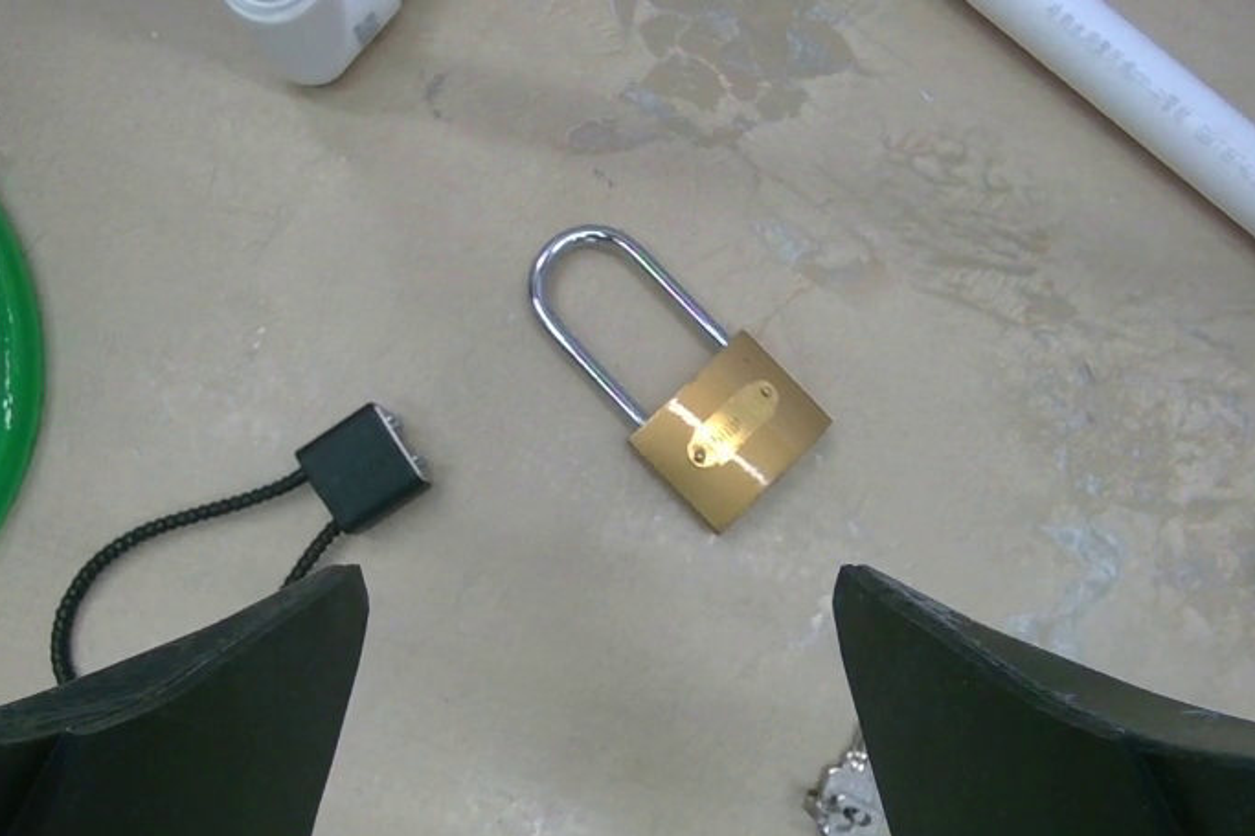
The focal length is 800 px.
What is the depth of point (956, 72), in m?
0.30
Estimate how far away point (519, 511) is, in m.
0.28
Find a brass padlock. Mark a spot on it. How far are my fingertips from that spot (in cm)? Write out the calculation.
Where the fingertips would meet: pixel (599, 593), depth ≈ 14.8 cm
Brass padlock: pixel (743, 421), depth ≈ 27.0 cm
Forward = object depth - fingertip depth = 27.0 - 14.8 = 12.2 cm
Right of the fingertips ≈ 4.7 cm
Down from the fingertips ≈ -3.6 cm
Straight-line distance = sqrt(forward^2 + right^2 + down^2) = sqrt(12.2^2 + 4.7^2 + (-3.6)^2) = 13.6 cm
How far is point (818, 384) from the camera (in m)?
0.29
